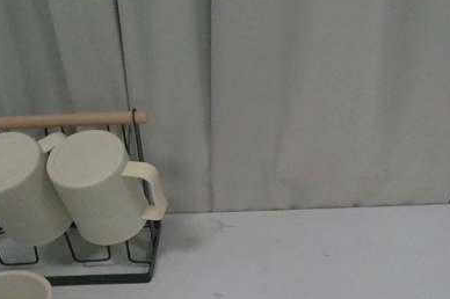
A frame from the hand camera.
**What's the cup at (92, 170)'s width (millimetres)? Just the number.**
84

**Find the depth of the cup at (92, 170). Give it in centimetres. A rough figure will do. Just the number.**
42

